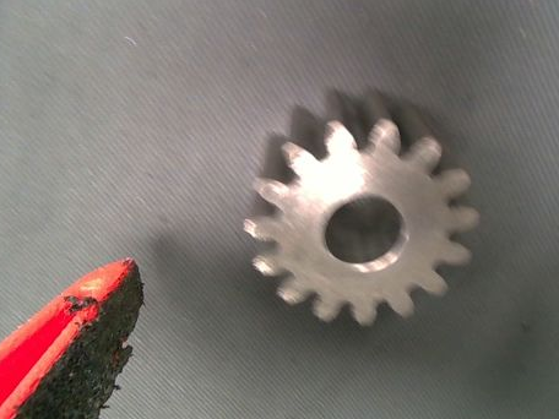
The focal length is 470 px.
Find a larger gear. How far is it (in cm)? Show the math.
Position in the image: (352, 173)
Edges: (273, 241), (452, 198)
Apparent size = √((452 - 273)² + (241 - 198)²) = 184 px
True size ≈ 3.4 cm
Distance = focal length · true size / apparent size = 470 · 3.4 / 184 = 8.7 cm
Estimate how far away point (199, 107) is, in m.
0.10
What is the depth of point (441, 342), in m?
0.13
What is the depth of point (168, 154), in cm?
10.8
